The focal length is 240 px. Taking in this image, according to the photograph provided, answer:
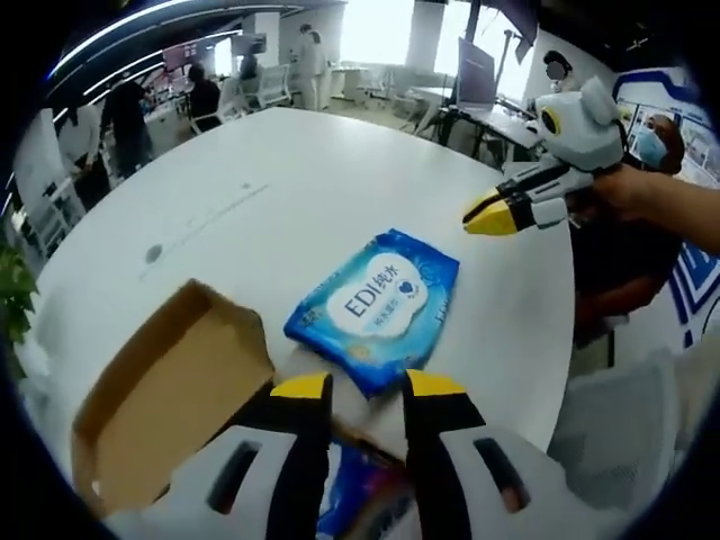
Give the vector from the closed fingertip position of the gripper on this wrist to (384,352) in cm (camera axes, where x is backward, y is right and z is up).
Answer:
(-6.3, 1.5, -1.9)

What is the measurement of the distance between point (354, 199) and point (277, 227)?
134 millimetres

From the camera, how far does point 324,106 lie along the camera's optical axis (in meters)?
3.159

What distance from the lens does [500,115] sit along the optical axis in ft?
2.217

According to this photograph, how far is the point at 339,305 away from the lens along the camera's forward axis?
210mm

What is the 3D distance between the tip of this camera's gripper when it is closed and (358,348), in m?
0.063

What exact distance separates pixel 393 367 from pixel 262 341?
4.10 inches

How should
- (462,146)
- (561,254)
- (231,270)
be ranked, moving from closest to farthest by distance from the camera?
(231,270) < (561,254) < (462,146)

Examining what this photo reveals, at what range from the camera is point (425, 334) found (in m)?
0.209

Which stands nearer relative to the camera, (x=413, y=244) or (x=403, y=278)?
(x=403, y=278)

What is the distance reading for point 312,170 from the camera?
0.434 meters

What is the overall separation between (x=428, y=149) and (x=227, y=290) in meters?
0.570

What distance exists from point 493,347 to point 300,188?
0.381 m

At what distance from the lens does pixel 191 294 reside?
0.197 metres

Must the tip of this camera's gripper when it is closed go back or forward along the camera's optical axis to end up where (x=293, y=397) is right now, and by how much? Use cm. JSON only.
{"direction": "back", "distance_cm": 4.2}

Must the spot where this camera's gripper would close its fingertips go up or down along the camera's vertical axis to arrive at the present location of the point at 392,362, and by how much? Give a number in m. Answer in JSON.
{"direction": "down", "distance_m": 0.026}

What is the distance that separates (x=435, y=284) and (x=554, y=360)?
0.197m

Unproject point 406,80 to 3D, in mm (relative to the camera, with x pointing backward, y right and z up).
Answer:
(-3175, 670, 3286)

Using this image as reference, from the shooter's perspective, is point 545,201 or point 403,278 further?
point 403,278

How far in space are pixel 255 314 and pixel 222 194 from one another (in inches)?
14.74

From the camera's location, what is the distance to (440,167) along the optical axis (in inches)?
19.53

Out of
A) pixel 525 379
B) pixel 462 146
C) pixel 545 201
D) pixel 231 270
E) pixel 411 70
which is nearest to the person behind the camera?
pixel 545 201

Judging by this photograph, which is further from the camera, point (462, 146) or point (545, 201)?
point (462, 146)

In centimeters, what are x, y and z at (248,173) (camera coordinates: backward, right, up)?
(-42.2, -25.1, 19.6)

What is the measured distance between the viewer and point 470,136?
5.354 ft

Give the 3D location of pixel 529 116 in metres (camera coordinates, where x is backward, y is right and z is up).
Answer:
(-1.148, 1.152, 1.086)

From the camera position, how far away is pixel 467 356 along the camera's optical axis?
0.225 m
